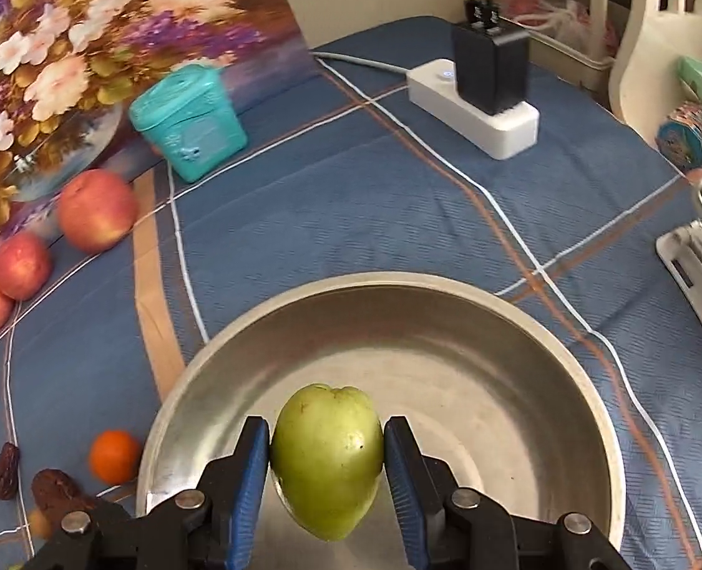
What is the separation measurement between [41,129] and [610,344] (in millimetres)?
503

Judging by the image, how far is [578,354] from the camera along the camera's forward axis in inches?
6.92

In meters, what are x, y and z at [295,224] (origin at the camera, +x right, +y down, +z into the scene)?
(-0.037, -0.041, 0.254)

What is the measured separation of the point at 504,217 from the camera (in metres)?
0.22

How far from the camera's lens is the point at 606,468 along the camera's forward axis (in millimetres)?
121

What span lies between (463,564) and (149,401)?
8.68 inches

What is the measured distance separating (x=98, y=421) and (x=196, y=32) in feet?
1.17

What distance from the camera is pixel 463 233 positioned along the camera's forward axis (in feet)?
0.74

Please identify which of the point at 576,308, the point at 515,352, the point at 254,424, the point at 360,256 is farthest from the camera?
the point at 360,256

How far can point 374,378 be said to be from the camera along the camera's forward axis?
19.6 cm

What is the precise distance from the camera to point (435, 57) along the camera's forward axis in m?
0.35

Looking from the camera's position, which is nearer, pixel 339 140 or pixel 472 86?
pixel 472 86

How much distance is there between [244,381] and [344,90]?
29.1cm

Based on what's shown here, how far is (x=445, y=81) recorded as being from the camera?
275mm

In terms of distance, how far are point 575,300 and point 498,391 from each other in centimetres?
7.3

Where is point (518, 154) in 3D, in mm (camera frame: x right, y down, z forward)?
(125, -99, 256)

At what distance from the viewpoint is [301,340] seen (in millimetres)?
201

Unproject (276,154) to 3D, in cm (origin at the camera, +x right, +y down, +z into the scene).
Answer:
(-6.1, -11.2, 30.7)

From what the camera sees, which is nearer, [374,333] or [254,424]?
[254,424]

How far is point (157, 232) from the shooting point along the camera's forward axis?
29.0 centimetres

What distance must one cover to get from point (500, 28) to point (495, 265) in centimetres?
15.7

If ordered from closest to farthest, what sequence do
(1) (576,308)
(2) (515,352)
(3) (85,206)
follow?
(2) (515,352) → (1) (576,308) → (3) (85,206)

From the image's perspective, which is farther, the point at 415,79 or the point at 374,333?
the point at 415,79
